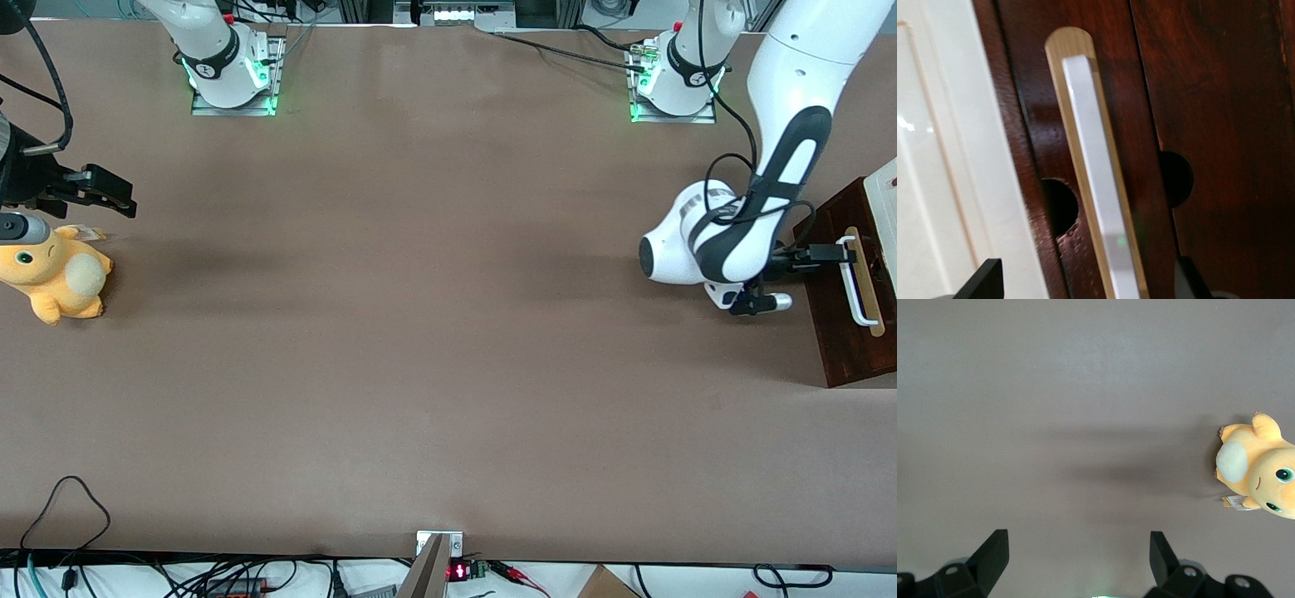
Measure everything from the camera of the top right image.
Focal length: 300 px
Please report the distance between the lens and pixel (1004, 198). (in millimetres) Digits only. 202
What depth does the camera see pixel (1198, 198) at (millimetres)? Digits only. 208
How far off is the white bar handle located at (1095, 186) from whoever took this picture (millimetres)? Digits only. 172
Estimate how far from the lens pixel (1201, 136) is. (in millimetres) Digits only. 202
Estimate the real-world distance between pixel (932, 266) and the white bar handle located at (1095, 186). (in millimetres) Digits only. 128
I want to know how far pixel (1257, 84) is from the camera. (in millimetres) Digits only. 199
